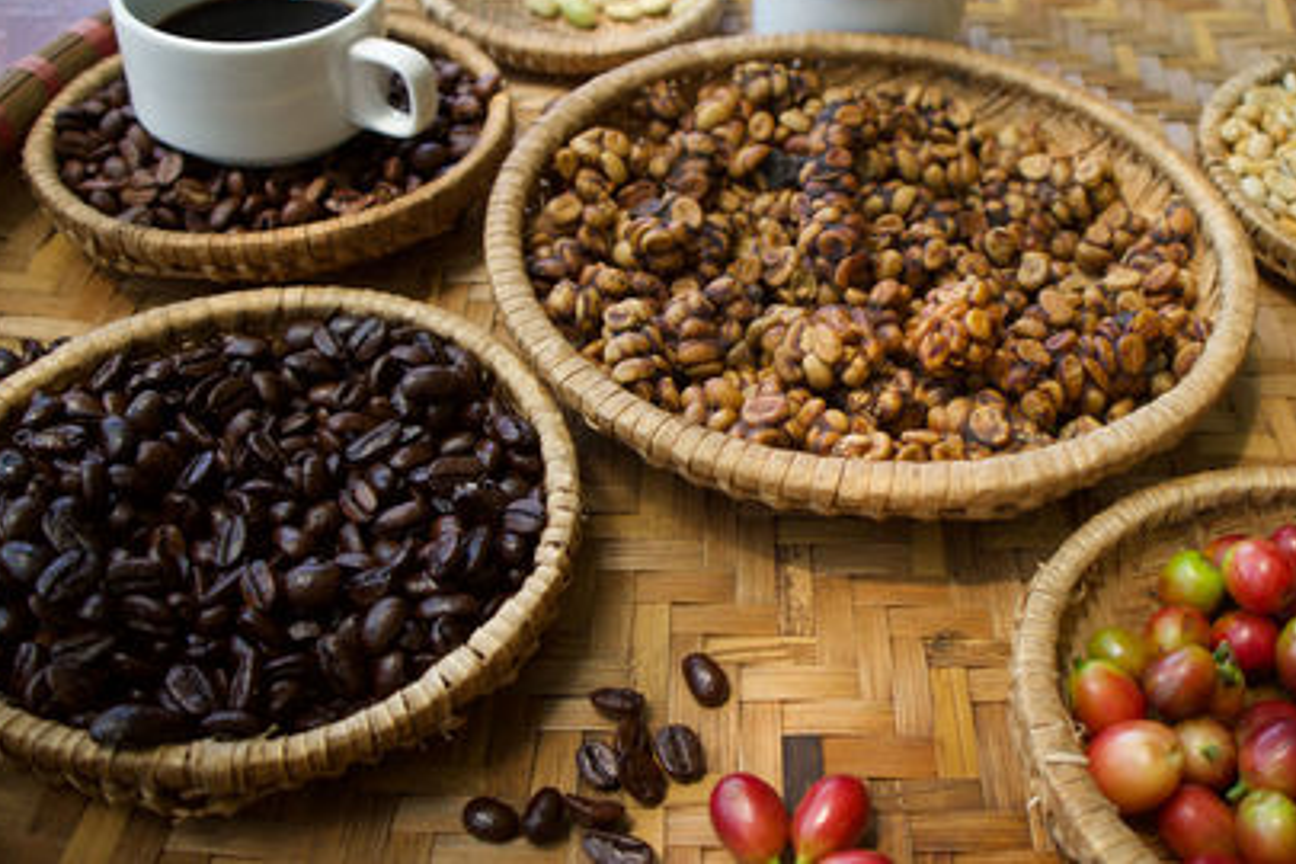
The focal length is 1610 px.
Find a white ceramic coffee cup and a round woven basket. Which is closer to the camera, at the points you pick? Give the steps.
White ceramic coffee cup: at (264, 72), depth ≈ 45.8 cm
Round woven basket: at (846, 475), depth ≈ 39.5 cm
Comparison: 39.5 < 45.8
Closer: round woven basket
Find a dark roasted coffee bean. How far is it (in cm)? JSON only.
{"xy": [139, 724], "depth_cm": 34.8}
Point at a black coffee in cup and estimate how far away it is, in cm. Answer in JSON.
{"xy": [254, 17], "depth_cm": 48.7}
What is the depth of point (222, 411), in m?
0.410
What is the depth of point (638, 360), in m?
0.428
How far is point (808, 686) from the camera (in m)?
0.406
